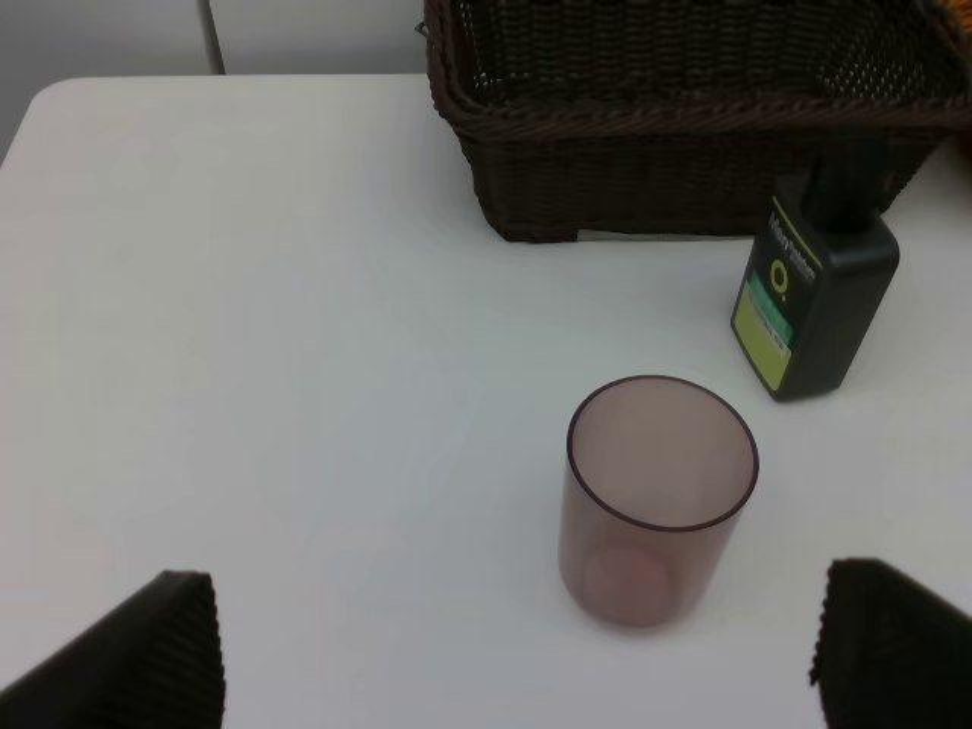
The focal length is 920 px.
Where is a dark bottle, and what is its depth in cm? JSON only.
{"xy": [817, 304], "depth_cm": 40.5}
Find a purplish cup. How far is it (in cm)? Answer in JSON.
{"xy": [661, 501], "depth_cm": 39.6}
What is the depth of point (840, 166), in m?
0.380
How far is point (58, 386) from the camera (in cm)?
45.6
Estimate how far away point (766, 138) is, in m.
0.472
